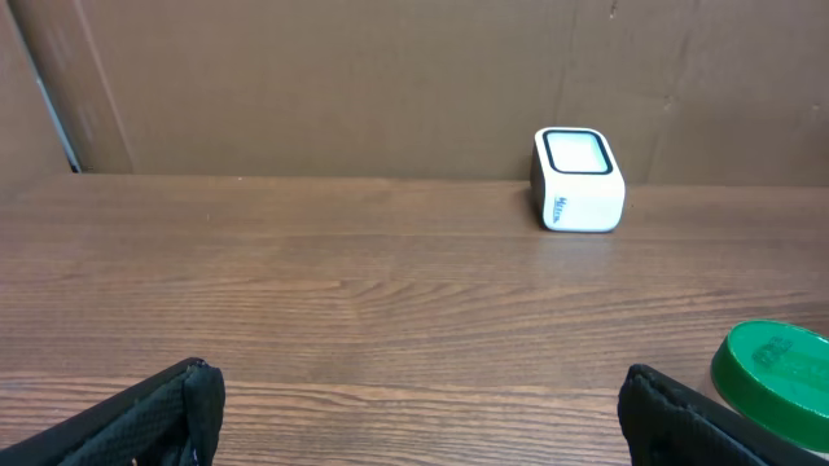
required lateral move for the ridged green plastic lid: right
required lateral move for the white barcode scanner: right
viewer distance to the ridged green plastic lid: 213 mm
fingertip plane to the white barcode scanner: 379 mm
